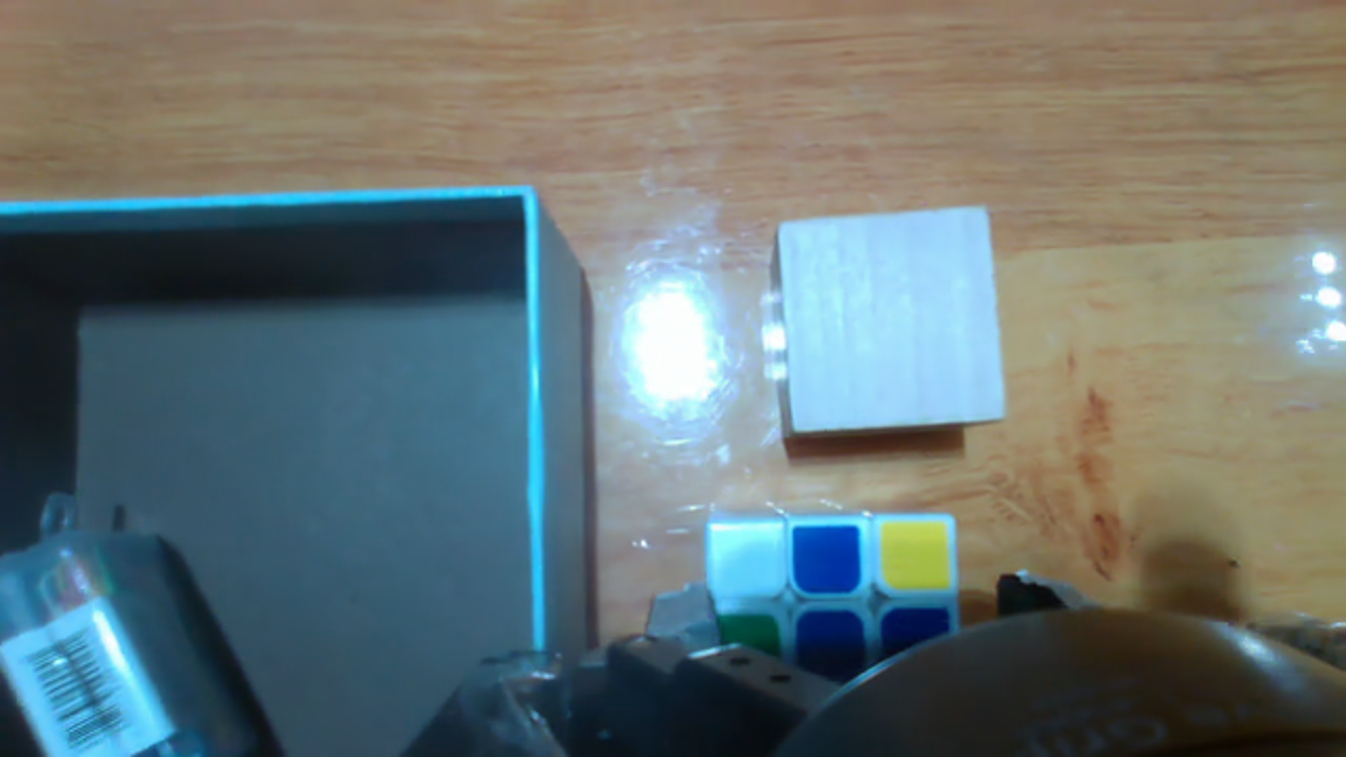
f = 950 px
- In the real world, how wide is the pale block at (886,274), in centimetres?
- 4.8 cm
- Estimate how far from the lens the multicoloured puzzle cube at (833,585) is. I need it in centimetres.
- 20.9 cm
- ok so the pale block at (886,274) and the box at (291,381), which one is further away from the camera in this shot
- the box
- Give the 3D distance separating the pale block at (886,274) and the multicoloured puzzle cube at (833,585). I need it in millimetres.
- 72 mm
